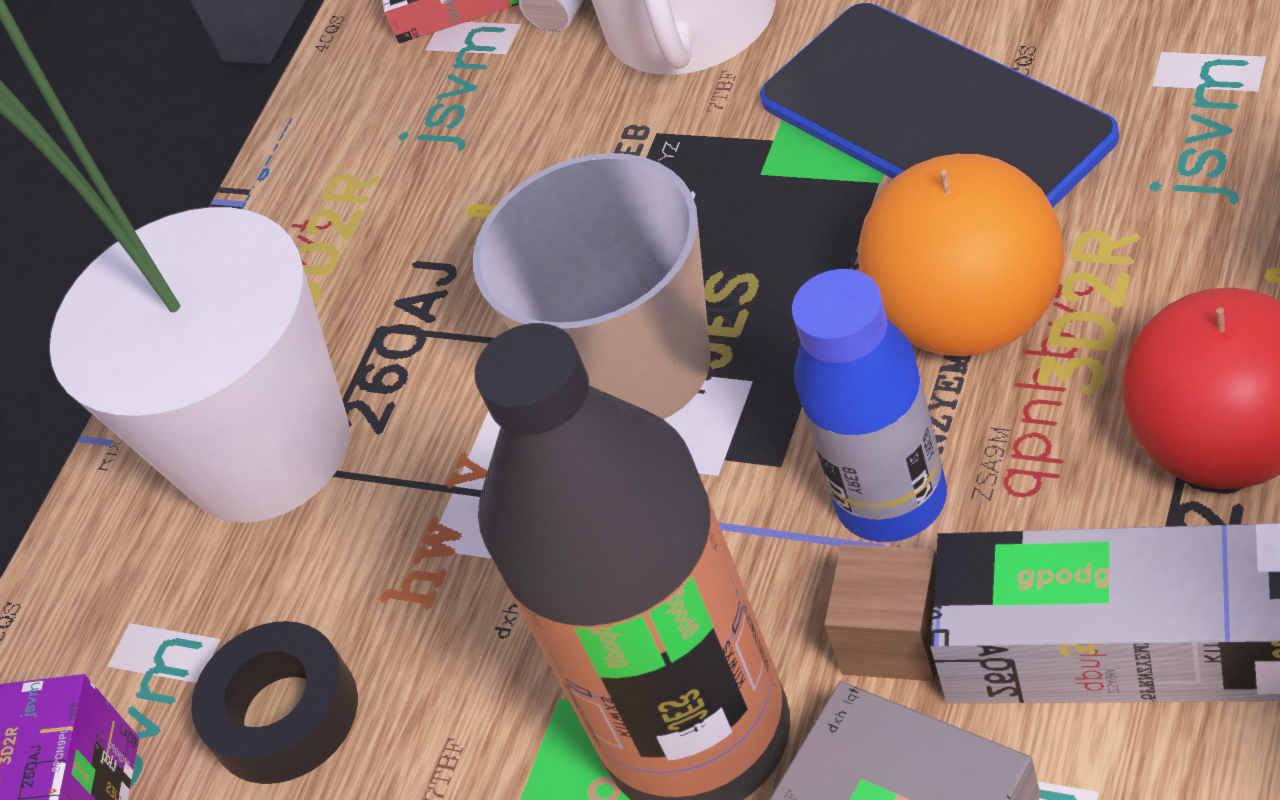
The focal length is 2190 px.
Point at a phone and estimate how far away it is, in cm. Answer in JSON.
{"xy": [932, 103], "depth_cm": 91.8}
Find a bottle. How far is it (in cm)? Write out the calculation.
Pixel: (625, 578)
Edges: (518, 607), (719, 527)
Size in the image = sqrt((719 - 518)^2 + (607 - 527)^2) = 216 px
Physical size: about 6.6 cm
Distance = focal length * physical size / size in the image = 2190 * 6.6 / 216 = 66.9 cm
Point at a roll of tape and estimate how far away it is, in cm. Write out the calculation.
Pixel: (294, 732)
Edges: (210, 749), (339, 656)
Size in the image = sqrt((339 - 210)^2 + (749 - 656)^2) = 159 px
Physical size: about 5.7 cm
Distance = focal length * physical size / size in the image = 2190 * 5.7 / 159 = 78.5 cm
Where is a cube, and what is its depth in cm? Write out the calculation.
Pixel: (883, 612)
Edges: (878, 676), (885, 547)
Size in the image = sqrt((885 - 878)^2 + (676 - 547)^2) = 129 px
Physical size: about 4.5 cm
Distance = focal length * physical size / size in the image = 2190 * 4.5 / 129 = 76.4 cm
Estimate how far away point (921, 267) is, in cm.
79.5
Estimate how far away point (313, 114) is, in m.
1.027
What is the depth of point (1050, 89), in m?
0.906
